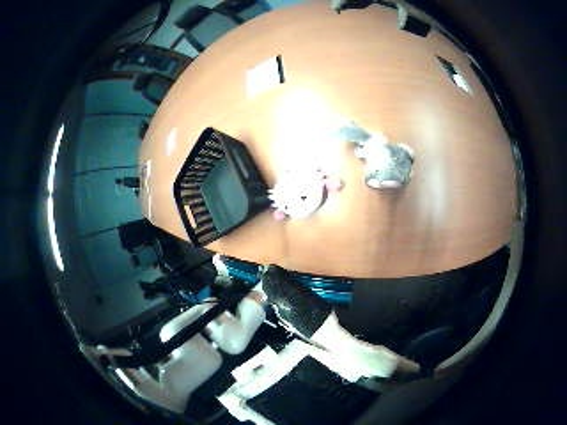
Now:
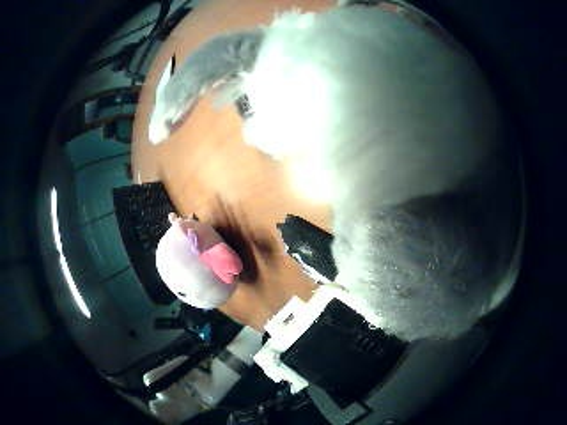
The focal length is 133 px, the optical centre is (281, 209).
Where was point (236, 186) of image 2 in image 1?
[332, 161]
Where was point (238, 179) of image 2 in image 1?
[334, 158]
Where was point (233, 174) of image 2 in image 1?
[332, 156]
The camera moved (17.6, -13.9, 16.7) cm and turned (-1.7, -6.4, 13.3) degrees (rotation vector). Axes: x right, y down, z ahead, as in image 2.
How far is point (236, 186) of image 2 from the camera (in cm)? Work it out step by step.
Same point in image 1: (332, 161)
Lens distortion: small
Without the rotation = (332, 161) rotated by (1.7, 6.4, -13.3) degrees = (337, 141)
Shift in x = 337 - 236 = 101 px
Pixels from centre = 337 - 281 = 56 px
Depth = (focal length * move right - pixels from centre * move ahead) / shift = (133 * 17.6 - 56 * 16.7) / 101 = (2340.8 - 935.2) / 101 = 1405.6 / 101 = 13.9 cm
